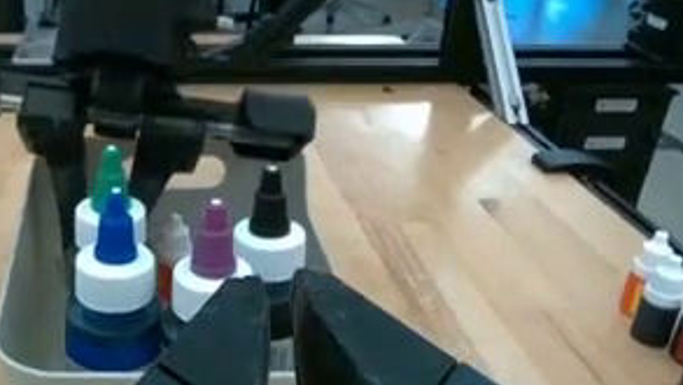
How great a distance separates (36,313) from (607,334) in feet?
0.978

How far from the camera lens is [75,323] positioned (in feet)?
0.812

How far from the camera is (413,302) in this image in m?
0.438

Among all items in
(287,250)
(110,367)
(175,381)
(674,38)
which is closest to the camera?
(175,381)

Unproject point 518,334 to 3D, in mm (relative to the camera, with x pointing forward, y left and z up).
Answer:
(423, -90, -74)

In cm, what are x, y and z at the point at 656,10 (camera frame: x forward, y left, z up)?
(85.3, -32.3, 19.2)

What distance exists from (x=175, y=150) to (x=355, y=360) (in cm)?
25.7

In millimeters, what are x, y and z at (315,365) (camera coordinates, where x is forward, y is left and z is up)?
(92, 3, -21)

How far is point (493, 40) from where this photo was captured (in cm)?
73.5

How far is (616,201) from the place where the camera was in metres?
0.581

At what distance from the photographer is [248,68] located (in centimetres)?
74.3

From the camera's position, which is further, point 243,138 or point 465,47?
point 465,47

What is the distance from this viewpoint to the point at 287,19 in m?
0.747

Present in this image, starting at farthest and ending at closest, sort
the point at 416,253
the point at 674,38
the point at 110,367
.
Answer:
the point at 674,38 > the point at 416,253 > the point at 110,367

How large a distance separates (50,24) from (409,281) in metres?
0.536

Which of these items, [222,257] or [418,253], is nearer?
[222,257]

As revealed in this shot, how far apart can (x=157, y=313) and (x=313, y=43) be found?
0.595 metres

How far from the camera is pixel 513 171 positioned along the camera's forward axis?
2.020 ft

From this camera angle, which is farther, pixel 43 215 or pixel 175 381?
pixel 43 215

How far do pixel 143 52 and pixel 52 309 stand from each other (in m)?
0.127

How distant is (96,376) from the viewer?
0.744ft

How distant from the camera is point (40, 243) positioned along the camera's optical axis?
0.324m

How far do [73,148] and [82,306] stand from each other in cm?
9.0
